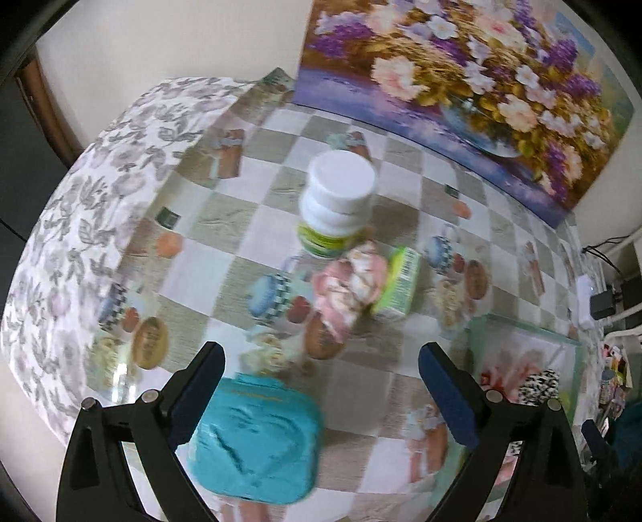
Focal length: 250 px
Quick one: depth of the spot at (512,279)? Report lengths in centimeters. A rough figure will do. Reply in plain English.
The range from the camera to the spot at (512,279) is 28 centimeters.
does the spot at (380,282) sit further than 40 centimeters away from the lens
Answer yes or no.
no
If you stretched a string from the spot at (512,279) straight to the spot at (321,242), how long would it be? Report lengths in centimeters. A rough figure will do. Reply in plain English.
The spot at (512,279) and the spot at (321,242) sit about 29 centimeters from each other.
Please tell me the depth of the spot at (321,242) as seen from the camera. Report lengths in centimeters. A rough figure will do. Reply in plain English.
The distance between the lens and the spot at (321,242) is 21 centimeters.
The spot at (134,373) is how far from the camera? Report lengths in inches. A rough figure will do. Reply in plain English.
The spot at (134,373) appears at a camera distance of 7 inches.
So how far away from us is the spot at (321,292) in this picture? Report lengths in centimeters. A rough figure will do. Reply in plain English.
In camera coordinates, the spot at (321,292) has a depth of 22 centimeters.
